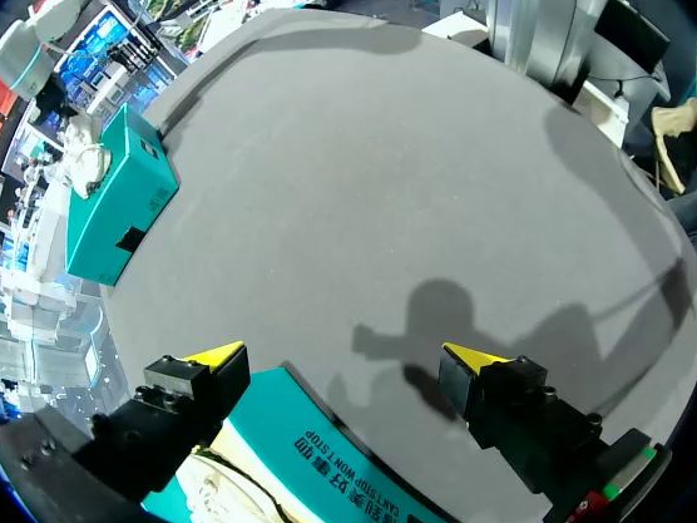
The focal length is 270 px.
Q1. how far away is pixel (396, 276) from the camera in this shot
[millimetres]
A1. Approx. 296 mm

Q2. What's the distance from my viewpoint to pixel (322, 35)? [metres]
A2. Approx. 0.469 m

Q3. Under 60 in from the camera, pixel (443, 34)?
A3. Yes

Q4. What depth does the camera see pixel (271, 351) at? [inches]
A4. Approx. 12.2 in

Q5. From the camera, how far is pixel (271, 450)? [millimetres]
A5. Approx. 164 mm

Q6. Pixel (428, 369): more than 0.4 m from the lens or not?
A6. No

